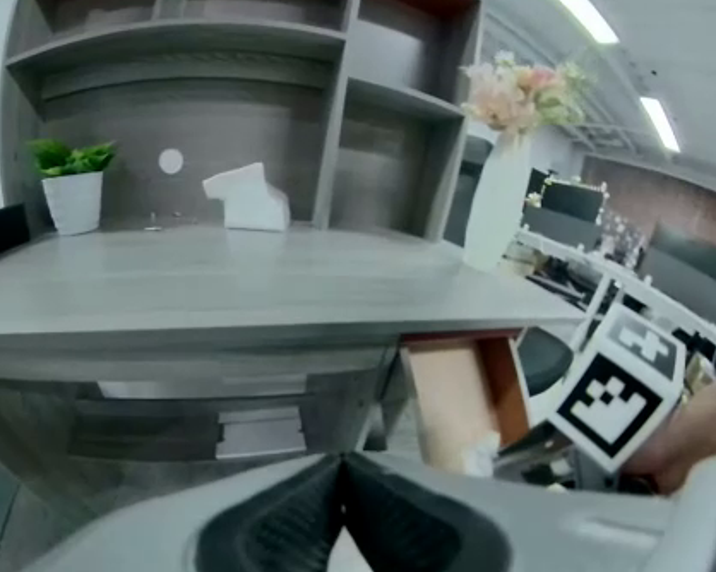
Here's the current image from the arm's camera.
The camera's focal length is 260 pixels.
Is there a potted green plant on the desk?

Yes, there is.

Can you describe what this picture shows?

A grey desk with shelves holds a potted plant, a white object and a vase of flowers, with an open drawer below and a hand holding a marker-covered cube at the right.

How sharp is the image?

It looks rather soft and slightly blurry overall.

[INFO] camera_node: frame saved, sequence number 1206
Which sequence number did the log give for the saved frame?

1206

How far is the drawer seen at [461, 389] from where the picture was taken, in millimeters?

335 mm

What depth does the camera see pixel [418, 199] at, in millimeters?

621 mm

